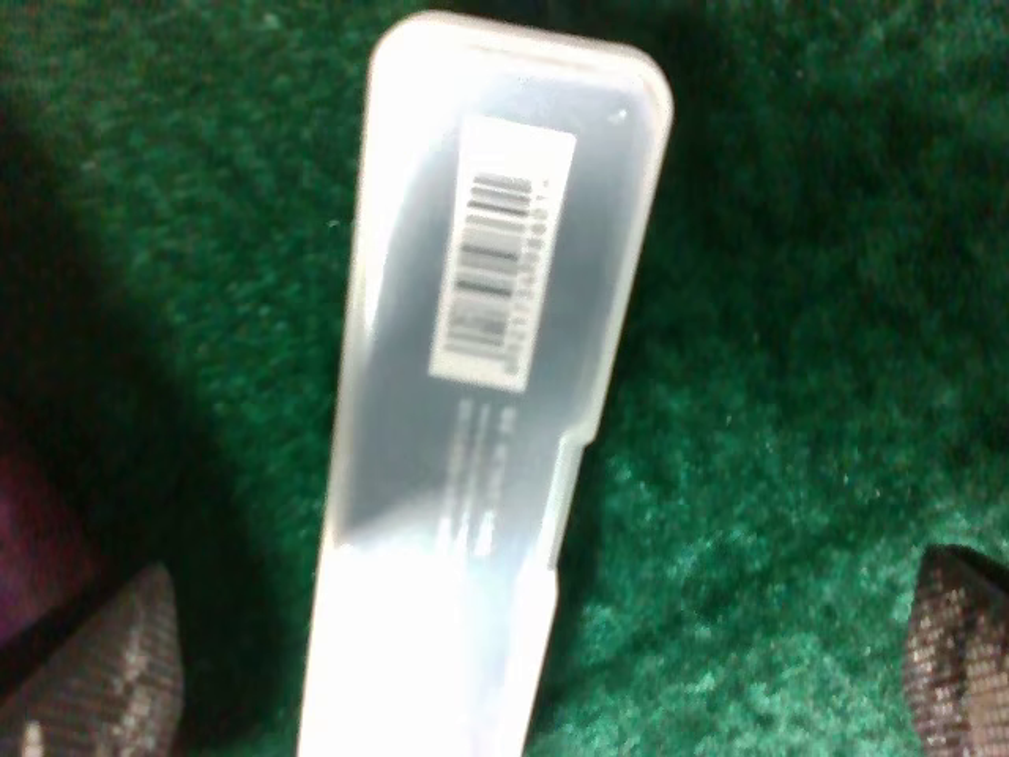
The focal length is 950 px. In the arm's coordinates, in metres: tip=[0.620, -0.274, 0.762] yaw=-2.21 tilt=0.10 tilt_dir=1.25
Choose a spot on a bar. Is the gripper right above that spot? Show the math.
Bar: pixel (481, 393)
Spot straight below the gripper: (545, 543)
Gap right in the picture ≈ -0.009 m
Gap up in the picture ≈ 0.024 m
Picture right, in the arm's axes = (cos(yaw), sin(yaw)) = (cos(-2.21), sin(-2.21)) = (-0.597, -0.803)
Picture up, in the arm's axes = (-sin(yaw), cos(yaw)) = (0.803, -0.597)
Move = gap right × picture right + gap up × picture up = -0.009 × (-0.597, -0.803) + 0.024 × (0.803, -0.597) = (0.025, -0.007) m
Goal = tip + move = (0.620, -0.274) + (0.025, -0.007) = (0.645, -0.281) m
Length of the move = √(0.025² + (-0.007)²) = 0.026 m
Lined up (within 0.02 m)? 0.026 ≥ 0.02, so no
